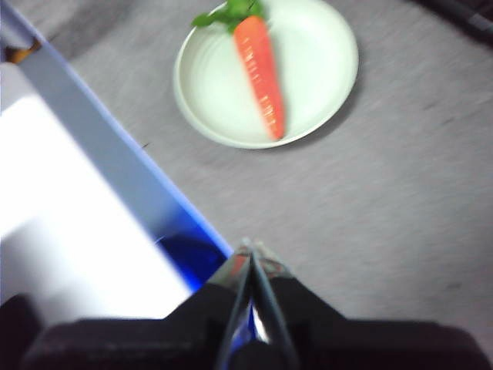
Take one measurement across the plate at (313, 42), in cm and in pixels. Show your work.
Real size ~ 20.3 cm
Edge pixels: (181, 110), (354, 39)
Apparent size = sqrt((354 - 181)**2 + (110 - 39)**2) = 187 px
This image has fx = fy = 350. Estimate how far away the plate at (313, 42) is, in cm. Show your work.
Depth = focal length * real size / apparent size = 350 * 20.3 / 187 = 38.0 cm
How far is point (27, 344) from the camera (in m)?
0.339
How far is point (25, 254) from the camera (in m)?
0.369
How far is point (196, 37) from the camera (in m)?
0.414
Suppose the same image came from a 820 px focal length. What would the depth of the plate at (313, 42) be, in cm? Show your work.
Depth = focal length * real size / apparent size = 820 * 20.3 / 187 = 89.0 cm
